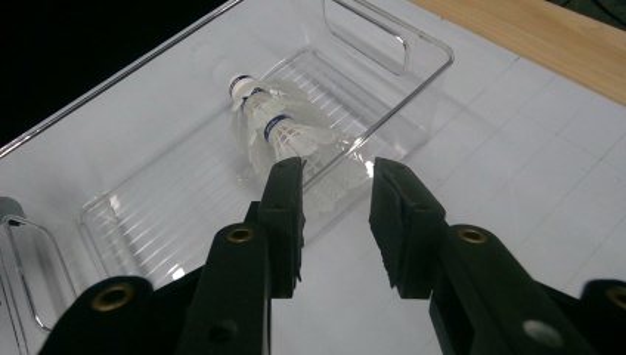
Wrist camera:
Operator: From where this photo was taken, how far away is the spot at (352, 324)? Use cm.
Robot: about 19.3 centimeters
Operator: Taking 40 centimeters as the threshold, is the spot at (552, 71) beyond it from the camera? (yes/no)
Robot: no
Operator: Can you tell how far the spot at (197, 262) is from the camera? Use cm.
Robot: about 22.7 centimeters
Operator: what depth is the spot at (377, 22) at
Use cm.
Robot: about 30.3 centimeters
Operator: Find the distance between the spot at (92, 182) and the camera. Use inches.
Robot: about 10.9 inches
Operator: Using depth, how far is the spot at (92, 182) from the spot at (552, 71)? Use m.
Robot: about 0.396 meters
